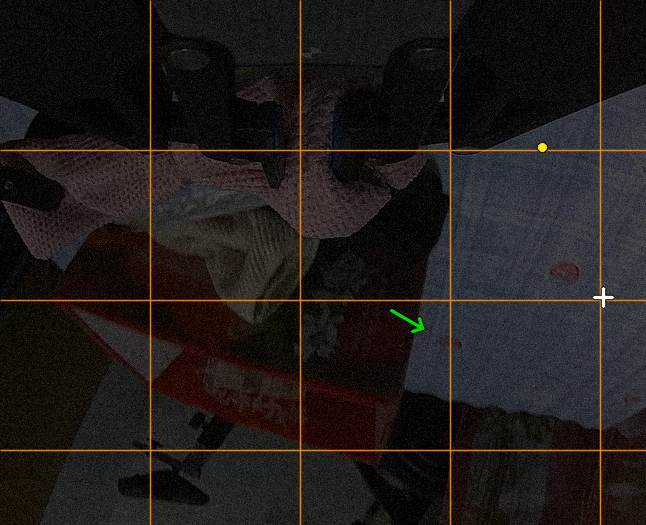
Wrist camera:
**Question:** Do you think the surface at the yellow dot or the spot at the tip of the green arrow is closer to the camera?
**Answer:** surface at the yellow dot

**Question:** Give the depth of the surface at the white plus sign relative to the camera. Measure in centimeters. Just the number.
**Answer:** 27.5

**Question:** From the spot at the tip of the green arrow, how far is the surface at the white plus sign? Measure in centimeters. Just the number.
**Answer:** 18.1

